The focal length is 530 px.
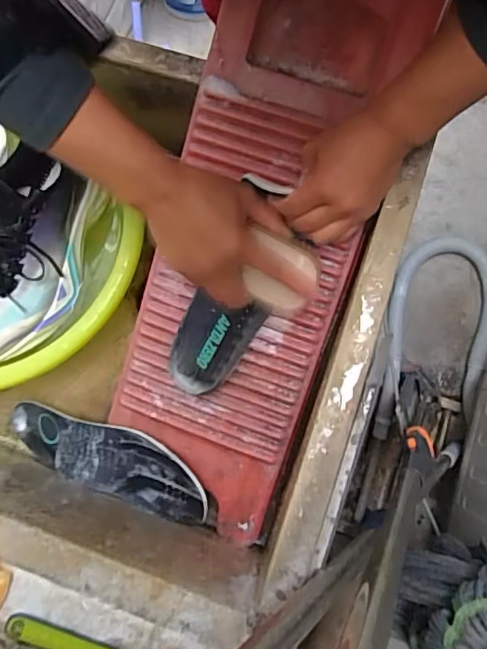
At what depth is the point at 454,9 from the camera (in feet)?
1.12

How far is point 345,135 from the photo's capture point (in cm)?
40.8

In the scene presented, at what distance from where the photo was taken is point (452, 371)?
3.922 feet

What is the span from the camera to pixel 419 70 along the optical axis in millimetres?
369

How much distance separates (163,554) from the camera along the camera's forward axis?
483mm

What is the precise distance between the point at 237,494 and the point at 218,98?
398 mm

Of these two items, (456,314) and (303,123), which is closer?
(303,123)

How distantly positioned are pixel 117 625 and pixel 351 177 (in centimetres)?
38.5

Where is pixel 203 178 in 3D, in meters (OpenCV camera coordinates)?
(-0.031, -0.118, 0.415)

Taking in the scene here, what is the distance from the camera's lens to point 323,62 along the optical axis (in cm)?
45.3

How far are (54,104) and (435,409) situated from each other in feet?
3.27

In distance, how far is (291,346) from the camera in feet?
1.70

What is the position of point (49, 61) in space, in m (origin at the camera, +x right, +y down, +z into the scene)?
(-0.132, -0.181, 0.353)

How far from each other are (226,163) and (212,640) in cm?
39.0

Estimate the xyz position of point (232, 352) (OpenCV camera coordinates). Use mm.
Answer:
(-9, 25, 521)

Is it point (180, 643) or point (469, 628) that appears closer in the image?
point (180, 643)

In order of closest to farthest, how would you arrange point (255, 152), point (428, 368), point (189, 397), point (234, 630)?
point (234, 630), point (255, 152), point (189, 397), point (428, 368)

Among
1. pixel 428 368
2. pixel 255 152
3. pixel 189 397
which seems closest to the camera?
pixel 255 152

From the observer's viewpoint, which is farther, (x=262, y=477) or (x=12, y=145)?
(x=12, y=145)

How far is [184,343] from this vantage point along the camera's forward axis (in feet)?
1.74

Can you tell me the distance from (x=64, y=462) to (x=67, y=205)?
0.28 metres

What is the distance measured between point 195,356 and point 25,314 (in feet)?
0.59

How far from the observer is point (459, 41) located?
1.126 feet
